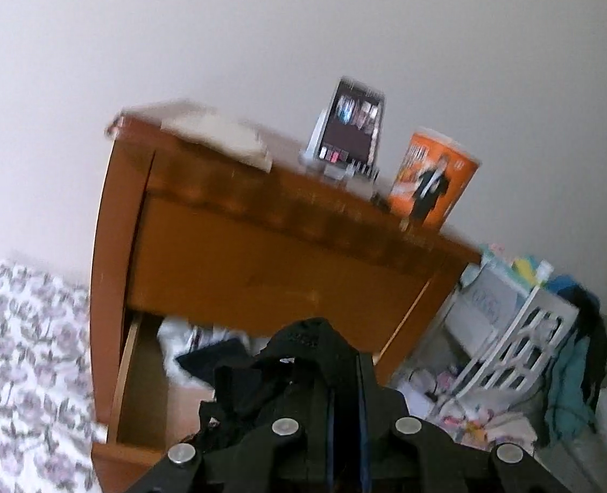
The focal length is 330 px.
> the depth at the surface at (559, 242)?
38.7 inches from the camera.
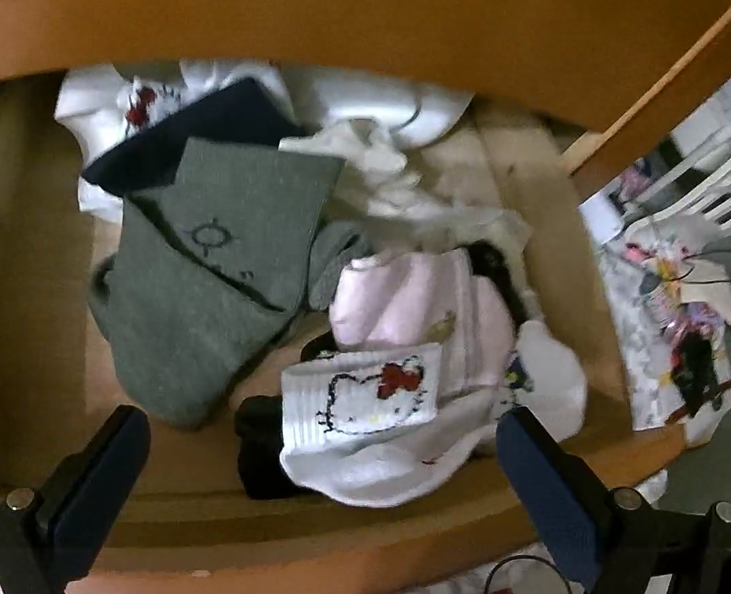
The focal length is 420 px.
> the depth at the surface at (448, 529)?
4.7 inches from the camera.
